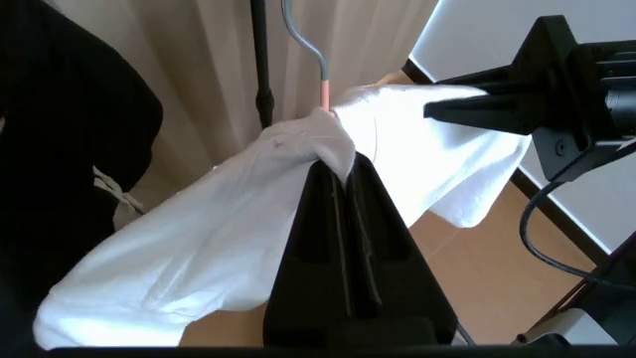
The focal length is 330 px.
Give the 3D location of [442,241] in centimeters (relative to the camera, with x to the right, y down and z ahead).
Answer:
(54.2, 27.0, 136.8)

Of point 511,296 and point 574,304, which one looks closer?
point 574,304

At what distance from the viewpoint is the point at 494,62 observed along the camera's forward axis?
123.1cm

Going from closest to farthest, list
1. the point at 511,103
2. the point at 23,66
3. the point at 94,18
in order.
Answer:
the point at 511,103
the point at 23,66
the point at 94,18

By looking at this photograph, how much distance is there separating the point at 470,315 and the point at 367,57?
42.82 inches

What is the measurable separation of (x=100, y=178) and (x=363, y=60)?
41.48 inches

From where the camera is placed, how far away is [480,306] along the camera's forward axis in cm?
126.3

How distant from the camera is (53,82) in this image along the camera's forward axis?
0.382 metres

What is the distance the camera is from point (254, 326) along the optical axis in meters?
1.188

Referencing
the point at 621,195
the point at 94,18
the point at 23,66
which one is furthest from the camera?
the point at 621,195

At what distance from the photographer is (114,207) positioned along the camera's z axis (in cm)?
49.9

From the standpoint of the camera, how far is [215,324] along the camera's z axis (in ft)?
3.930

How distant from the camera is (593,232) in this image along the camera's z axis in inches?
52.45

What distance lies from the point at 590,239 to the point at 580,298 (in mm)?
1213

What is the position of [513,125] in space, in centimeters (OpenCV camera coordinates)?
(14.8, -3.9, 24.0)

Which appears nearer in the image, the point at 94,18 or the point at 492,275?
the point at 94,18

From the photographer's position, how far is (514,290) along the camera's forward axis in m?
1.297

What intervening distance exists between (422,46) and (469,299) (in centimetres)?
110.7

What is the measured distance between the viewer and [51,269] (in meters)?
0.400

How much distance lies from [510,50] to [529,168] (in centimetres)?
55.4

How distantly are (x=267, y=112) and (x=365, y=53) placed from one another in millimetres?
770

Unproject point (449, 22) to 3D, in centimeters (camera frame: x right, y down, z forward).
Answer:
(54.1, -62.5, 129.0)

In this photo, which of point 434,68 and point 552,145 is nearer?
point 552,145
